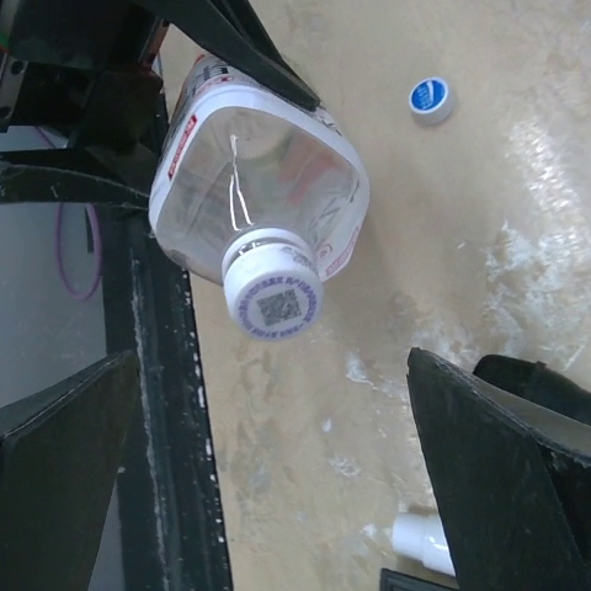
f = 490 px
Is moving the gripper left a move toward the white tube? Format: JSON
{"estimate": false}
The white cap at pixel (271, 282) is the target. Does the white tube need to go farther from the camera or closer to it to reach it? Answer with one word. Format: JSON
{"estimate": "closer"}
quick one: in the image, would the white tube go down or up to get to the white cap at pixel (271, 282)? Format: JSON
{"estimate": "up"}
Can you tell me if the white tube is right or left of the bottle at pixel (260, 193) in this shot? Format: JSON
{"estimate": "right"}
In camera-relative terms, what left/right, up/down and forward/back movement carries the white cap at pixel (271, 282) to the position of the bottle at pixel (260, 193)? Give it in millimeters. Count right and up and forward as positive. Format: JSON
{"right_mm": -4, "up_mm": 31, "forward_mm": 26}
